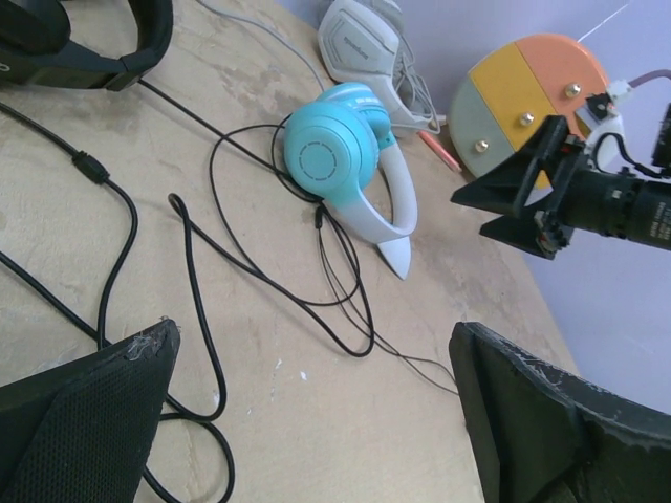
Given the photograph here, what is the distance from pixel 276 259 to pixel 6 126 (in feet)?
0.602

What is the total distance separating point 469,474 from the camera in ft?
1.295

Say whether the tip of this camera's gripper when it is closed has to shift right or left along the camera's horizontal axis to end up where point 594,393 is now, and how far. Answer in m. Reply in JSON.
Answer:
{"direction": "right", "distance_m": 0.060}

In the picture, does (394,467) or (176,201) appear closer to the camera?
(176,201)

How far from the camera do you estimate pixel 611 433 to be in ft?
0.224

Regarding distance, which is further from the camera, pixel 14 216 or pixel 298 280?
pixel 298 280

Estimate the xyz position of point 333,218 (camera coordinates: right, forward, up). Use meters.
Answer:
(-0.001, 0.432, 0.031)

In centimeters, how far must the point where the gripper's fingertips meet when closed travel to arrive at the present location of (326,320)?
21.2

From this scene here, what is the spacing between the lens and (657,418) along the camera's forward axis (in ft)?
0.263

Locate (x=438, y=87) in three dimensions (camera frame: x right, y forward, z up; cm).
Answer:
(19.3, 83.4, 30.5)

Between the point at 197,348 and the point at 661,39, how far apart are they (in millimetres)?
912

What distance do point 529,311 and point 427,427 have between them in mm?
404

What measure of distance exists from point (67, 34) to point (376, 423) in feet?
1.042

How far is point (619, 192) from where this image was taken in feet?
1.274

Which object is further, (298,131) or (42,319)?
(298,131)

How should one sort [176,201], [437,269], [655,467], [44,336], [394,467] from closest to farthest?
[655,467]
[44,336]
[176,201]
[394,467]
[437,269]

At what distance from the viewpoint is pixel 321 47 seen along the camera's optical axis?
57.6cm

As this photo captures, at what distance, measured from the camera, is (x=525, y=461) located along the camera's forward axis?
0.098 meters

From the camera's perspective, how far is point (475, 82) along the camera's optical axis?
714mm

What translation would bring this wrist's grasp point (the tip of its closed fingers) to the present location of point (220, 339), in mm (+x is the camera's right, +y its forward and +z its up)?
(-67, 131, -28)

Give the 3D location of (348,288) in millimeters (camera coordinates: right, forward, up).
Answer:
(12, 398, -33)

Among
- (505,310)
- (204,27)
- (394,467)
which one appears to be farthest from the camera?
(505,310)

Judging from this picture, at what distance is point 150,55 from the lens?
0.294 metres

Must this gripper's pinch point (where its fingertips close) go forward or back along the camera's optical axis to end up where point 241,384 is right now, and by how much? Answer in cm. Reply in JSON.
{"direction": "forward", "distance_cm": 12.7}

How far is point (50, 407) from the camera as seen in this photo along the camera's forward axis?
0.271 ft

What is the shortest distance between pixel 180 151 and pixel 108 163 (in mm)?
60

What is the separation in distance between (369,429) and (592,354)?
2.021 ft
